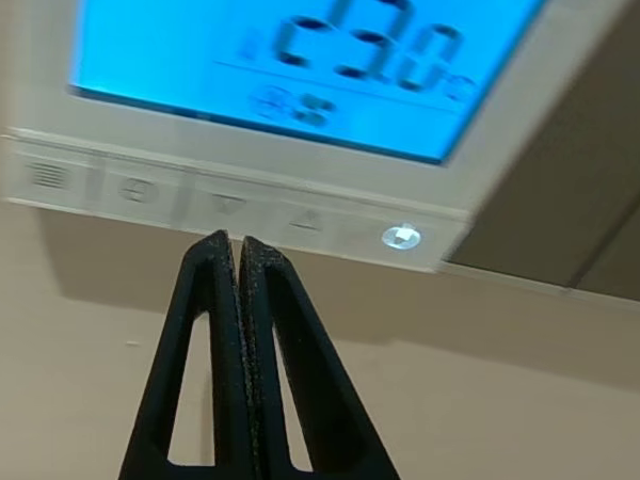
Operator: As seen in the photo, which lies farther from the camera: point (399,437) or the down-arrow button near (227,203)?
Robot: point (399,437)
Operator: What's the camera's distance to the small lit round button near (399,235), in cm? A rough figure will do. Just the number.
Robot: 14
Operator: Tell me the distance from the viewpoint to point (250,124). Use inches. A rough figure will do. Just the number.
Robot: 5
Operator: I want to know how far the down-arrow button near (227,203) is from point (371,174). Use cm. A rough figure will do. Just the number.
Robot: 3
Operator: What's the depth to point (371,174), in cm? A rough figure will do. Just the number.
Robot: 13
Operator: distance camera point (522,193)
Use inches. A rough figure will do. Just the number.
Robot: 5
